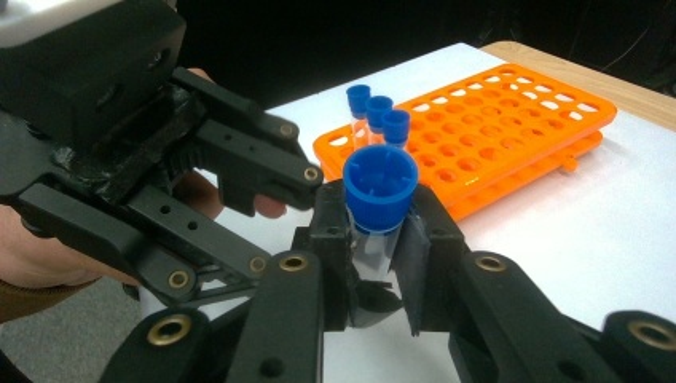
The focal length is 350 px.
**Please report the distance between the lens and pixel <185, 94>.**
124 mm.

**Depth of pixel <292, 72> from the viewer?**
900 mm.

**Please report the distance between the lens and pixel <625, 289>.**
229 mm.

**Find the distance between pixel <62, 134> and the camera.**
90 mm.

**I wonder if pixel <459, 179> is further away from the camera than pixel <302, 205>.**
Yes.

**Would pixel <429, 319> be more than 200 mm from the camera in this shot?**
No.

